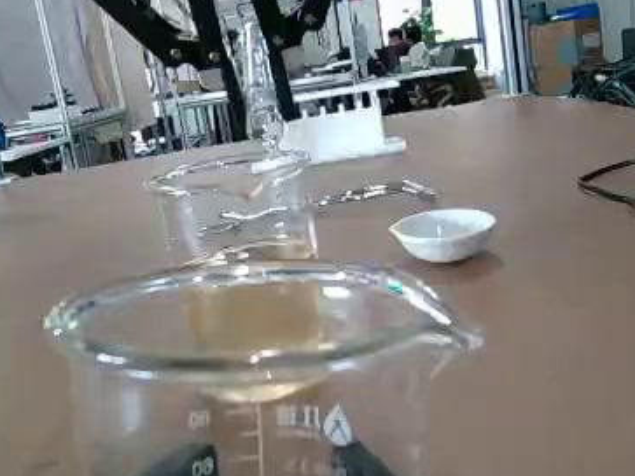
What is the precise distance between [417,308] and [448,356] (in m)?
0.180

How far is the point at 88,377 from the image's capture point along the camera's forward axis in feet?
0.396

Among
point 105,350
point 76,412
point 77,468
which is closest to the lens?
point 105,350

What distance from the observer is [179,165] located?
47.63 inches

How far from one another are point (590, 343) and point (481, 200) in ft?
0.986

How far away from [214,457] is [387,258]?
1.175 feet

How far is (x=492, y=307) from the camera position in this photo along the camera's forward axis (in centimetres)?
36.4

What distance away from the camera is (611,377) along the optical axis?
0.275 metres

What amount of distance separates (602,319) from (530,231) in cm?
16.4

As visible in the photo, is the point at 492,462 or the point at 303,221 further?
the point at 303,221

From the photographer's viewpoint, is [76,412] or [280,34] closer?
[280,34]

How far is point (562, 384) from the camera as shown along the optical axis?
277 mm

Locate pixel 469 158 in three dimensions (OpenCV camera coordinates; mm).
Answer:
(182, -96, 805)

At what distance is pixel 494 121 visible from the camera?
1088mm

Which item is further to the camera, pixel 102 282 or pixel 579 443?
pixel 102 282

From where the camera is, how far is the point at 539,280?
0.389m

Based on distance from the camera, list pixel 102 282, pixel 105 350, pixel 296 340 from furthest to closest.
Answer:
1. pixel 102 282
2. pixel 296 340
3. pixel 105 350

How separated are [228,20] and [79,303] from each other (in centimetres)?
19.2

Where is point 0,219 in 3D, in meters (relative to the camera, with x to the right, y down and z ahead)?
(-0.435, -0.026, 0.929)

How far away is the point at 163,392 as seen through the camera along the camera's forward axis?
121mm

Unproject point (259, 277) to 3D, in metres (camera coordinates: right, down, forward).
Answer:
(-0.014, 0.010, 0.169)

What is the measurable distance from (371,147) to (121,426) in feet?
2.822

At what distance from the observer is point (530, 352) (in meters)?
0.308
